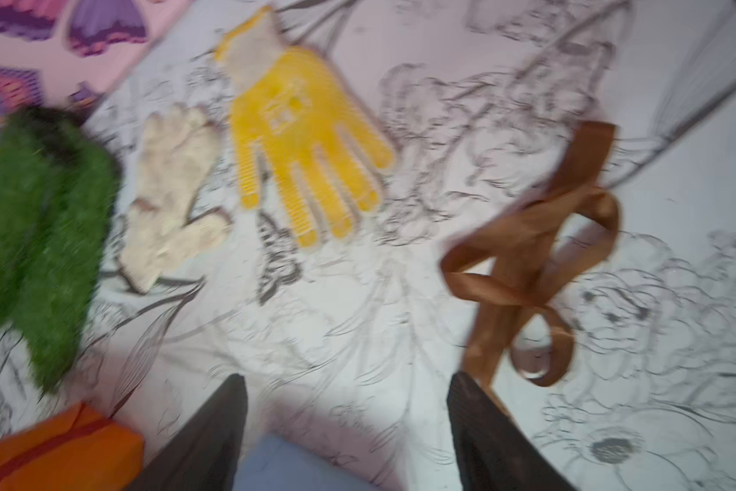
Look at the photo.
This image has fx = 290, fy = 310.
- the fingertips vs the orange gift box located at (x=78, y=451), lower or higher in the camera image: higher
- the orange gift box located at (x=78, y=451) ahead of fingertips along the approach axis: 123 millimeters
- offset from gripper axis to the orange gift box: left 300 millimeters and down 271 millimeters
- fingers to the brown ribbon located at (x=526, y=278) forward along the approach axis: 109 millimeters
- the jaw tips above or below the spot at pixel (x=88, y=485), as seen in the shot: above
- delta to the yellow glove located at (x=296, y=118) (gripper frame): left 50 millimeters, up 46 millimeters and forward 231 millimeters
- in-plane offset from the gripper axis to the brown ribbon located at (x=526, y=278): right 127 millimeters and down 38 millimeters
